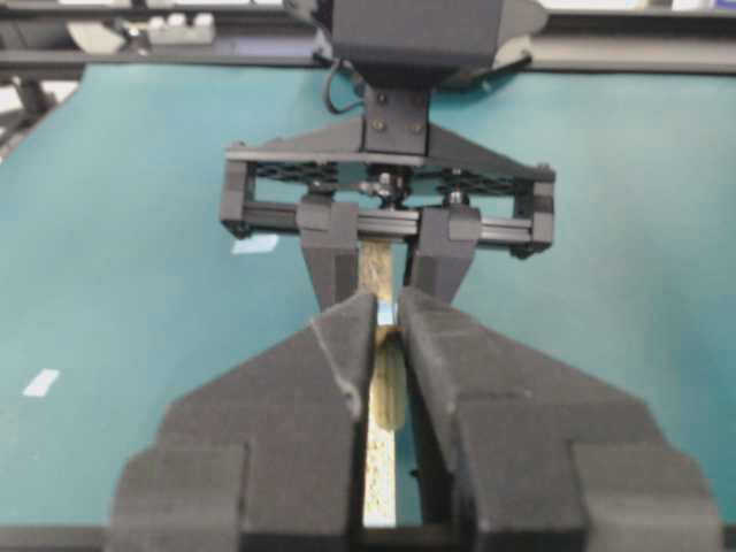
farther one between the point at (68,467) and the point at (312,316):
the point at (312,316)
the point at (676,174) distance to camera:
21.2 inches
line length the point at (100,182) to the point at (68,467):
11.1 inches
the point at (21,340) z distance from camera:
15.9 inches
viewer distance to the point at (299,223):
13.0 inches
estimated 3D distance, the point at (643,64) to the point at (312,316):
18.2 inches
